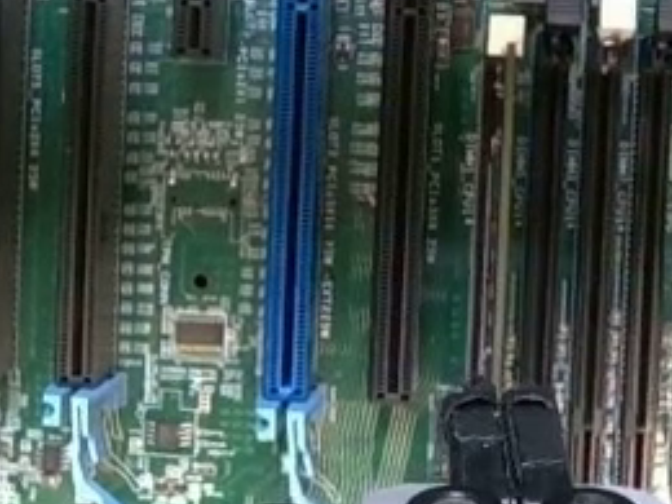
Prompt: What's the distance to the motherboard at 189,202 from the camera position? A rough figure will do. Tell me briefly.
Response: 21 centimetres or so.

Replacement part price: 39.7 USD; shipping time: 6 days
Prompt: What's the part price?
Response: The replacement part costs 39.7 USD.

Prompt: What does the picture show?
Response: A close view of a green circuit board with long expansion and memory slots, with black gripper fingers at the bottom edge.

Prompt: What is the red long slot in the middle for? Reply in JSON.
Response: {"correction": "The long slot in the middle is blue, not red.", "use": "It looks like an expansion card slot."}

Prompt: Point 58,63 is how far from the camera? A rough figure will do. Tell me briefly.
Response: It's 21 centimetres away.

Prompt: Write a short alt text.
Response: Gripper fingers over a green circuit board with several long slots.

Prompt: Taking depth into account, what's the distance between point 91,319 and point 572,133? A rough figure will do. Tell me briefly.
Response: Approximately 10 centimetres.

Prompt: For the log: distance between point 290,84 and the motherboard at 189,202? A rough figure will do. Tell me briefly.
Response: It's about 3 centimetres.

